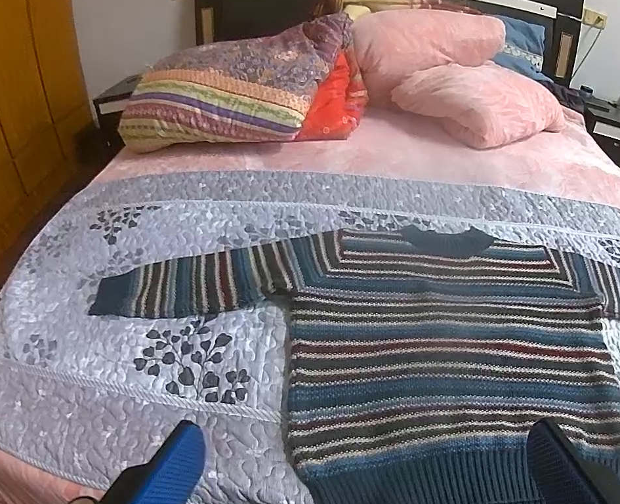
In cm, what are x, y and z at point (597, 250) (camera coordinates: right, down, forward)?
(63.0, -2.4, 73.1)

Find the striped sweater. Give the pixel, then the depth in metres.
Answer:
(451, 359), 0.540 metres

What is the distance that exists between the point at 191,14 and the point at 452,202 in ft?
6.073

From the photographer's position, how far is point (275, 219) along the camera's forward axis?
0.838 meters

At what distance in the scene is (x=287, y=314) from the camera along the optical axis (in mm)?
631

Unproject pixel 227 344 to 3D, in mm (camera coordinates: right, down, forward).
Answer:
(-126, 136, 591)

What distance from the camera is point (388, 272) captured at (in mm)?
684

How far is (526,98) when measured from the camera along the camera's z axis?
109.0 cm

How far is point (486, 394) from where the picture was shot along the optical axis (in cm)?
49.1

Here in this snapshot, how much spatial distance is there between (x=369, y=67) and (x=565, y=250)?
2.695 ft

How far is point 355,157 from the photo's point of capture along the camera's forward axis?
1050 mm

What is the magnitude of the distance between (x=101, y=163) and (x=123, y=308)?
1971mm

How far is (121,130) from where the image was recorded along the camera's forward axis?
1.151 meters

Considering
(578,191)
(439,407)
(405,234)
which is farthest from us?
(578,191)

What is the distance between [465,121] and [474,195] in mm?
302

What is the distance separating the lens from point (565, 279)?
0.650 metres

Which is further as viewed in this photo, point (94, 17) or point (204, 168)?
point (94, 17)

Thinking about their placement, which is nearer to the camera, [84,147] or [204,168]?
[204,168]

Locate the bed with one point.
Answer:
(38, 359)
